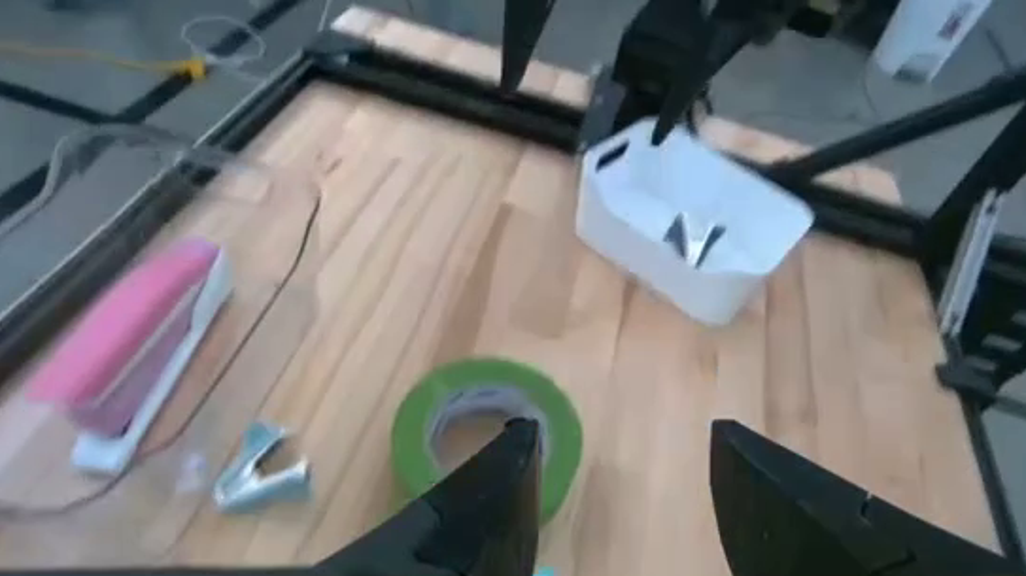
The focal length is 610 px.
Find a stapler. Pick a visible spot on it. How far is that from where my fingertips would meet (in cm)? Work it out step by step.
Where the fingertips would meet: pixel (630, 452), depth ≈ 11.0 cm
Stapler: pixel (108, 374), depth ≈ 33.9 cm
Forward = object depth − fingertip depth = 33.9 − 11.0 = 22.9 cm
Right of the fingertips ≈ -27.0 cm
Down from the fingertips ≈ -0.3 cm
Distance = √(forward² + right² + down²) = √(22.9² + (-27.0)² + (-0.3)²) = 35.4 cm
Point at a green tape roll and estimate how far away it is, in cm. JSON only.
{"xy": [475, 386], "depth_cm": 41.6}
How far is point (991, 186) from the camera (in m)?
0.64
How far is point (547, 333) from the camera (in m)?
0.52
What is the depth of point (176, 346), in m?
0.41
